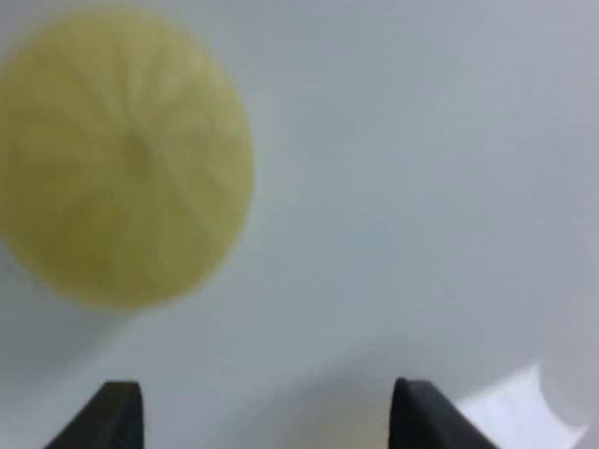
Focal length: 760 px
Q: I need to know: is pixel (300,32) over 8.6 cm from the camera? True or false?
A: True.
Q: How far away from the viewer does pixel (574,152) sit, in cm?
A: 20.9
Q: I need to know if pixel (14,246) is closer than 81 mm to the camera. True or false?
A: False.
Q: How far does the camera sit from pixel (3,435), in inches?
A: 7.1
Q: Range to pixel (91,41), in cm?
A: 14.2
